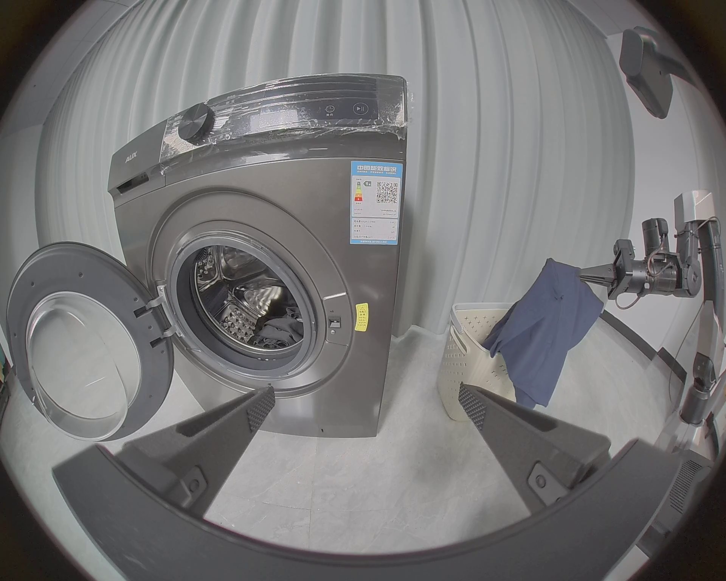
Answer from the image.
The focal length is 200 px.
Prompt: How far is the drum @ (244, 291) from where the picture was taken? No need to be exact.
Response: The depth is 26 inches.

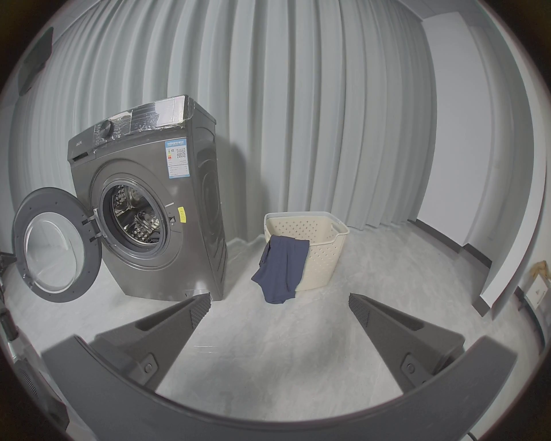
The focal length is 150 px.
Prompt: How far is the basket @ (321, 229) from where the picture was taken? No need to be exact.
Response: The depth is 34 inches.

